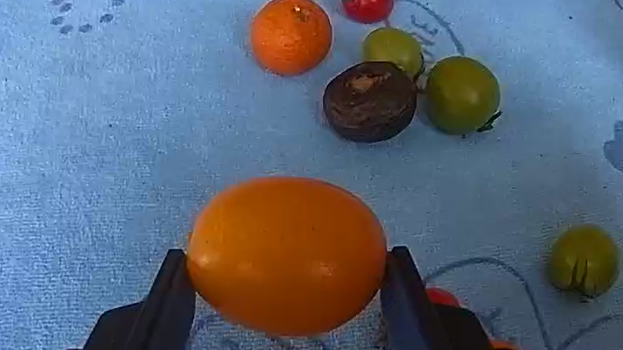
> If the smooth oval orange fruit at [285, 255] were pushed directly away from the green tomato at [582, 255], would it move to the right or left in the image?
Left
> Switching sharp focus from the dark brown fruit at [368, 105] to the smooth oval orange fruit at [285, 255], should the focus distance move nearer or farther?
Nearer
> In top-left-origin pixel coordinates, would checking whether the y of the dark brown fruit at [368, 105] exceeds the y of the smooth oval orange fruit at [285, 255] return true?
No
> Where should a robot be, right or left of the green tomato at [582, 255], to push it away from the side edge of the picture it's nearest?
Right
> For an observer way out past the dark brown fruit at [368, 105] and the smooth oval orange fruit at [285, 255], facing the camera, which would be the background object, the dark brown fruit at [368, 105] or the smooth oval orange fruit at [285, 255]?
The smooth oval orange fruit
